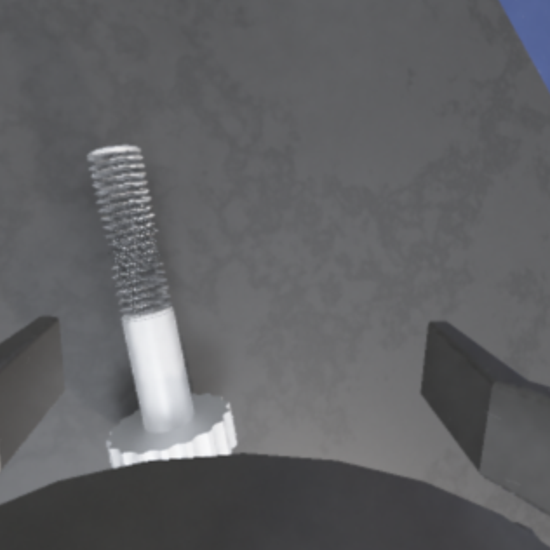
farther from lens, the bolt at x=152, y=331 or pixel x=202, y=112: pixel x=202, y=112
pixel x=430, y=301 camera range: 24.4 centimetres
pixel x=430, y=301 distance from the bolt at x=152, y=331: 15.8 centimetres
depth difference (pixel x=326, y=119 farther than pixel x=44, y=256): 4.4 centimetres
